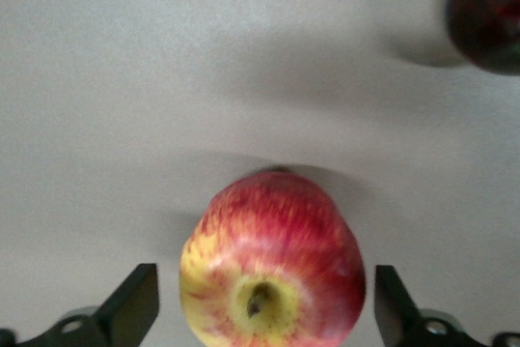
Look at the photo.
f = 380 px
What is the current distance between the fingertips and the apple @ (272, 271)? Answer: 5.0 cm
